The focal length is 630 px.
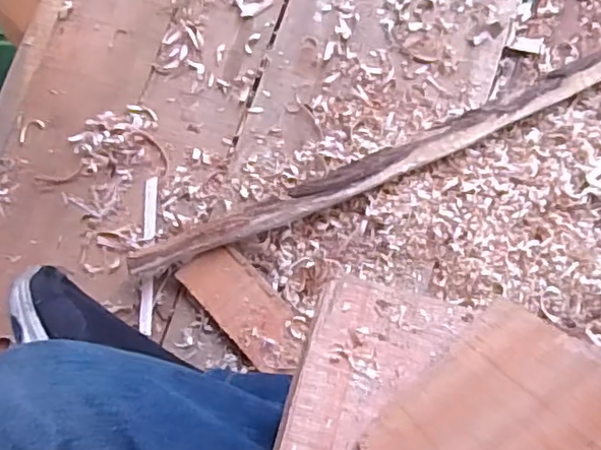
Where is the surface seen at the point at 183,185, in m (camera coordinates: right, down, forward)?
(-0.092, -0.031, 0.491)

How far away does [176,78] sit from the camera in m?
0.500

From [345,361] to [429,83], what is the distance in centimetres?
26.9

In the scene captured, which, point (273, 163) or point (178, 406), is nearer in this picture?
point (178, 406)

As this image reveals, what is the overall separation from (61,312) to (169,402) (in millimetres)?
120

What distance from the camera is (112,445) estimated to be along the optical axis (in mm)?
279

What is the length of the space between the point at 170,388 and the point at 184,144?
232 mm

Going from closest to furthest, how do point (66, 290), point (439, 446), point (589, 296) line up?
1. point (439, 446)
2. point (66, 290)
3. point (589, 296)

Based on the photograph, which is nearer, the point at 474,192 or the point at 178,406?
the point at 178,406

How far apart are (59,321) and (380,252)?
0.233 m

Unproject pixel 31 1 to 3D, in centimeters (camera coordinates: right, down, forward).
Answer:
(-21.3, -17.7, 48.7)

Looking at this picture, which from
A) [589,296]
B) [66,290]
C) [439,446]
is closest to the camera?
[439,446]

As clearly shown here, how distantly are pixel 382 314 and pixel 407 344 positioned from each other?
1.9 centimetres

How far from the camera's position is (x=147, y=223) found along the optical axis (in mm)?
486

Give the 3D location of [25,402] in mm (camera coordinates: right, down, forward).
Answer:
(-119, 77, 274)

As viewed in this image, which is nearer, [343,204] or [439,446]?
[439,446]

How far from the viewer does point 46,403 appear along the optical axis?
0.276 meters

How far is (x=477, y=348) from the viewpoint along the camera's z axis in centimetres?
29.1

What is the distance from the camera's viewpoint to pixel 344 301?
327 mm

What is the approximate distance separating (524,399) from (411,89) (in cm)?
30.0

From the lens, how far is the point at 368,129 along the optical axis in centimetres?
49.4

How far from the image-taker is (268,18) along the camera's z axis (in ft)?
1.655

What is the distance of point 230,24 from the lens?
0.504 metres
